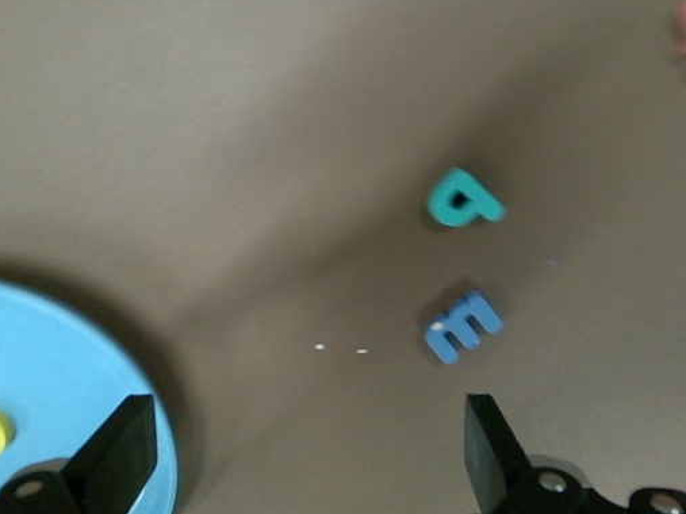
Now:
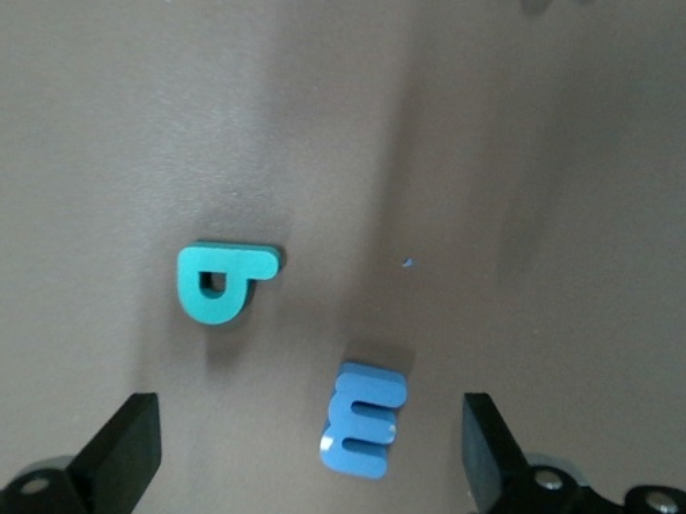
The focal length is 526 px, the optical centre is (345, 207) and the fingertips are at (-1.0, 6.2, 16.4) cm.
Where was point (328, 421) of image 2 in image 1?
[447, 314]
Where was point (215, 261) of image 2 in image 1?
[469, 190]
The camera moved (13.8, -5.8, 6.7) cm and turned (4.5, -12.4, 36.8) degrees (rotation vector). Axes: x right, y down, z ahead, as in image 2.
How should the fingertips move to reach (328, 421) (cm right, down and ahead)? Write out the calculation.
Same point in image 1: (447, 314)
Lens distortion: small
With the camera's turn undone = (447, 314) rotated by (-4.5, 12.4, -36.8) degrees = (630, 237)
Disparity in x = 630 - 328 = 302 px
Pixels from centre = 630 - 345 = 285 px
Depth = (focal length · move right - pixels from centre · move ahead) / disparity = (526 · 13.8 - 285 · 6.7) / 302 = (7258.8 - 1909.5) / 302 = 5349.3 / 302 = 17.7 cm
Right of the camera = (x - centre x) · depth / focal length = (328 - 345) · 17.7 / 526 = -0.6 cm
Down from the camera = (y - centre y) · depth / focal length = (421 - 207) · 17.7 / 526 = 7.2 cm
Offset = (right, down, depth) - fingertips = (-0.6, 7.2, 17.7) - (-1.0, 6.2, 16.4) = (0.4, 1.0, 1.3) cm
Between the fingers? maybe
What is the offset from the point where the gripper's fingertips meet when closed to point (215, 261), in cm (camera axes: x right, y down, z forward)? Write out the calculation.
Same point in image 1: (469, 190)
Lens distortion: small
With the camera's turn undone = (469, 190) rotated by (-4.5, 12.4, -36.8) degrees = (563, 116)
Disparity in x = 563 - 215 = 348 px
Pixels from centre = 563 - 345 = 218 px
Depth = (focal length · move right - pixels from centre · move ahead) / disparity = (526 · 13.8 - 218 · 6.7) / 348 = (7258.8 - 1460.6) / 348 = 5798.2 / 348 = 16.7 cm
Right of the camera = (x - centre x) · depth / focal length = (215 - 345) · 16.7 / 526 = -4.1 cm
Down from the camera = (y - centre y) · depth / focal length = (261 - 207) · 16.7 / 526 = 1.7 cm
Offset = (right, down, depth) - fingertips = (-4.1, 1.7, 16.7) - (-1.0, 6.2, 16.4) = (-3.1, -4.5, 0.3) cm
Between the fingers? no
